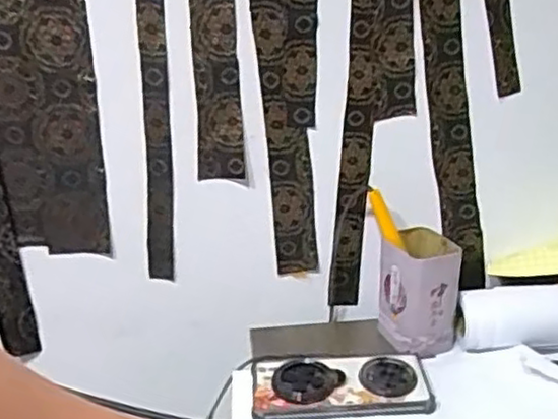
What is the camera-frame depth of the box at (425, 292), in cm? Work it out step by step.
Edges: (422, 226), (417, 356)
True size parallel to the image plane ≈ 13.7 cm
Size in pixels = sqrt((422 - 417)^2 + (356 - 226)^2) = 130 px
Focal length ≈ 700 px
Depth = focal length * true size / size in pixels = 700 * 13.7 / 130 = 73.8 cm
